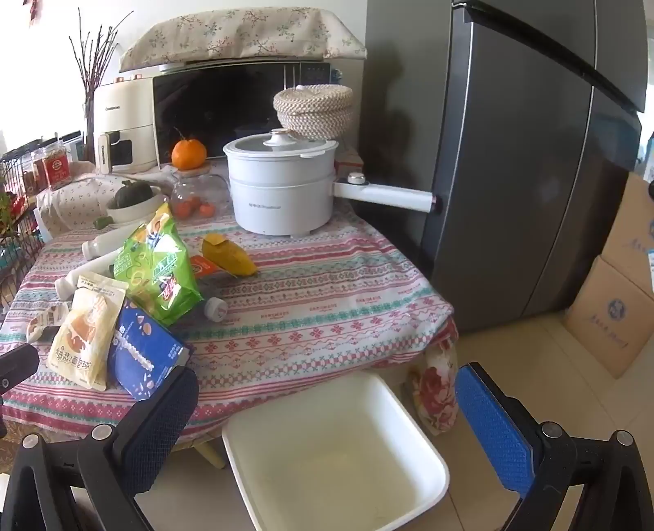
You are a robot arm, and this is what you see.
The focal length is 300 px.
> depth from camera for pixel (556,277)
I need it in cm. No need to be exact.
79
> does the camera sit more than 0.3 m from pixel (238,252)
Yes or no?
Yes.
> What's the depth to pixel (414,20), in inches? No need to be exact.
20
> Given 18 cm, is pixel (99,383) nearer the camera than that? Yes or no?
No.
